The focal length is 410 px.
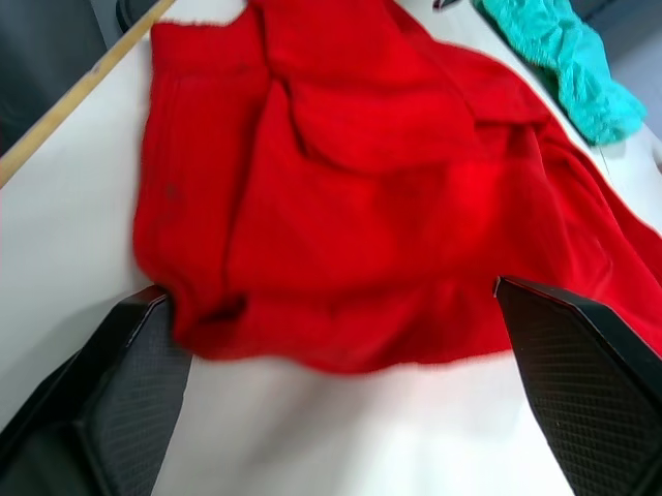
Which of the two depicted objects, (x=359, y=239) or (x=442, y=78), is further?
(x=442, y=78)

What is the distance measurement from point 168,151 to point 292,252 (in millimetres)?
42

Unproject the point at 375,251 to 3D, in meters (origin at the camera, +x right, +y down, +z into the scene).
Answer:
(0.014, 0.002, 0.126)

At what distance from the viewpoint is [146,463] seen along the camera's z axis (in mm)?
66

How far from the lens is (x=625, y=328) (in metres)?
0.07

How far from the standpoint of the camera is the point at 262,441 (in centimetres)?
9.6

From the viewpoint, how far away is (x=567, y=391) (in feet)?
0.24

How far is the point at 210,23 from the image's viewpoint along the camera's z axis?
0.472ft

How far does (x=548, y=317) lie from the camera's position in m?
0.08

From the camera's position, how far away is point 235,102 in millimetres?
125

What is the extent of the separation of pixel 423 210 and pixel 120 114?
10.3 cm

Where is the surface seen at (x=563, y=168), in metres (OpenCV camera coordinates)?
(0.156, -0.051, 0.269)

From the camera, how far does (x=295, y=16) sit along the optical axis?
0.17 m

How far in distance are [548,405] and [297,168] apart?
3.48 inches

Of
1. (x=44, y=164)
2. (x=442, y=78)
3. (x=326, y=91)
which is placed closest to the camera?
(x=44, y=164)

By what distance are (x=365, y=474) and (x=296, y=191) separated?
8.0 cm

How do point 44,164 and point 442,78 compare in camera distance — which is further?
point 442,78

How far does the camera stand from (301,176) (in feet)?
0.40

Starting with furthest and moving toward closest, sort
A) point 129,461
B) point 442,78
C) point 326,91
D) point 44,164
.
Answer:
point 442,78 > point 326,91 > point 44,164 > point 129,461

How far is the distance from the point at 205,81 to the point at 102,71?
1.22 inches

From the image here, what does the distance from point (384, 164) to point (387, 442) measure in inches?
3.70

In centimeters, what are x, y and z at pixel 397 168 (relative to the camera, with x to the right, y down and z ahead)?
(2.5, -2.9, 15.5)
